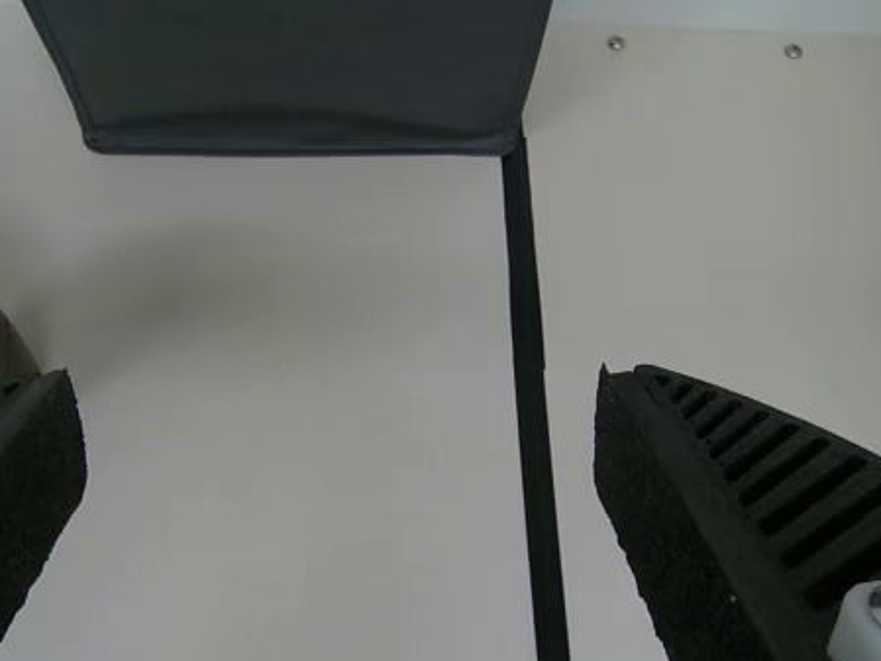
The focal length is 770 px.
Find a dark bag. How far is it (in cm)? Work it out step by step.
Pixel: (224, 12)
Edge pixels: (30, 12), (546, 12)
Size in the image = 546 - 30 = 516 px
Physical size: about 28.8 cm
Distance from the camera = focal length * physical size / size in the image = 770 * 28.8 / 516 = 43.0 cm
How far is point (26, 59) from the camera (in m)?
0.55
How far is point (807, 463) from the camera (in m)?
0.09
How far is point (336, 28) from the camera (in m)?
0.43
